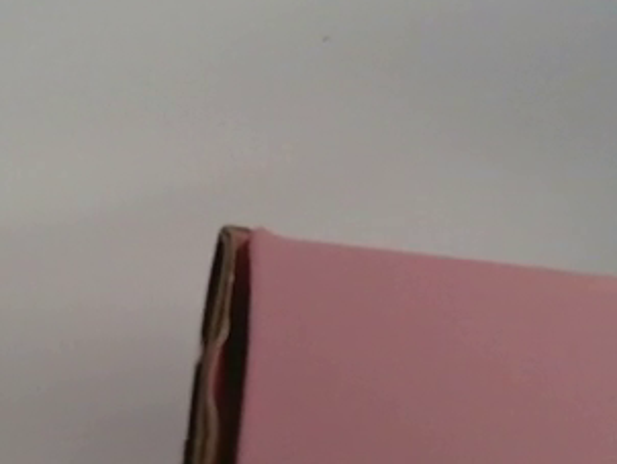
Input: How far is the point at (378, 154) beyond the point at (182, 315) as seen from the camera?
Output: 62 mm
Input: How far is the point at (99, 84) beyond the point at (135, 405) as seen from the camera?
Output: 81 mm
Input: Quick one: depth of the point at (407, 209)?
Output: 262 mm
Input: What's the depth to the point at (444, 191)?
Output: 271 mm
